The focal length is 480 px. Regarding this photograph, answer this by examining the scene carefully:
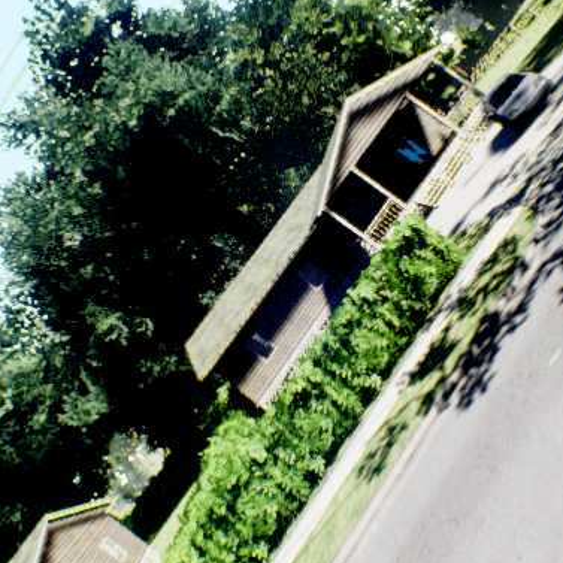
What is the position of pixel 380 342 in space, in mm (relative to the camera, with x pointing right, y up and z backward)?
(2654, -1564, -12881)

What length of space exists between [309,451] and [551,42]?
23.4m

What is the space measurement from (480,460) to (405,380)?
14.8 ft

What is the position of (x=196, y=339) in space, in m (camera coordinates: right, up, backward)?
(-5.42, -3.57, -31.57)

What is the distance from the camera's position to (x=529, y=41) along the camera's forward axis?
1223 inches

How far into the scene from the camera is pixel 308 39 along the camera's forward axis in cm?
4795

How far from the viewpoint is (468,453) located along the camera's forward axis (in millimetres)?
7367

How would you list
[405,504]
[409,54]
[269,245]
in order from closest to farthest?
[405,504] < [269,245] < [409,54]

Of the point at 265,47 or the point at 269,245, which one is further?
the point at 265,47

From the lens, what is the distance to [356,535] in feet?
29.4

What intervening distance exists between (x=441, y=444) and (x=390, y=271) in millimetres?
5683

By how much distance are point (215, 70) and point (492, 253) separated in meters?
48.8

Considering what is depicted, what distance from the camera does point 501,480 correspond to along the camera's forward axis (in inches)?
248

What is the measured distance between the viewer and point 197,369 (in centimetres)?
2756

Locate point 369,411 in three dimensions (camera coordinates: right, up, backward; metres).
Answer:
(2.25, -3.21, -12.39)

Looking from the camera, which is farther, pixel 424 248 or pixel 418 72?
pixel 418 72

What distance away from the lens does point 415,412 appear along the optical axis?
9.73 m

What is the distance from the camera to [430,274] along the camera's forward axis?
43.6 feet

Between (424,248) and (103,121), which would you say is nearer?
(424,248)

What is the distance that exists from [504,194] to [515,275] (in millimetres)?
5509

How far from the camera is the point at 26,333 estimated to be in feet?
139

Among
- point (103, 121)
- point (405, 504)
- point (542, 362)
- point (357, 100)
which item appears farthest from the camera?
point (103, 121)

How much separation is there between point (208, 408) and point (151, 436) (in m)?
5.80
